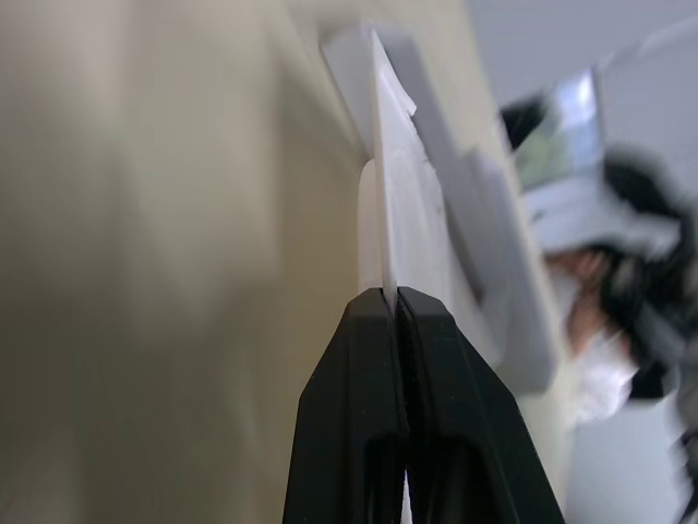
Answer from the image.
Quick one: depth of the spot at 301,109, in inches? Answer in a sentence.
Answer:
I'd say 6.0 inches.
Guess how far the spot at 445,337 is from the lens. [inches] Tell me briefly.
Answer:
Estimated at 2.9 inches.
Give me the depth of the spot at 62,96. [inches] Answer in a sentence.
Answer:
Its depth is about 3.2 inches.
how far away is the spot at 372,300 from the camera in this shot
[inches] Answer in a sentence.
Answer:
The spot at 372,300 sits about 3.5 inches away.
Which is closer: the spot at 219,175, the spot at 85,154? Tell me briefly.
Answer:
Going with the spot at 85,154.
